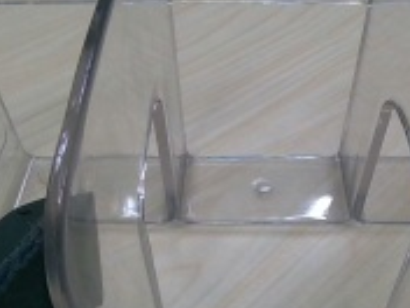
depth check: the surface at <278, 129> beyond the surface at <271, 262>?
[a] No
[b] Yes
[b]
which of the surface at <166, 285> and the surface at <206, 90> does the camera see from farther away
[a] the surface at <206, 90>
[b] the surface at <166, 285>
[a]
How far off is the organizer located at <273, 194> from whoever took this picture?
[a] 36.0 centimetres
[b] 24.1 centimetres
[b]
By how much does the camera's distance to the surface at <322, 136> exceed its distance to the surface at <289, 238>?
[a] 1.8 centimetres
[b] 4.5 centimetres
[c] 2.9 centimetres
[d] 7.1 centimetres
[b]
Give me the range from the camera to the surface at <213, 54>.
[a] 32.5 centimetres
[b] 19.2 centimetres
[a]
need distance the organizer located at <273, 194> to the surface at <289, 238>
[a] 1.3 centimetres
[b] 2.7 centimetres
[b]
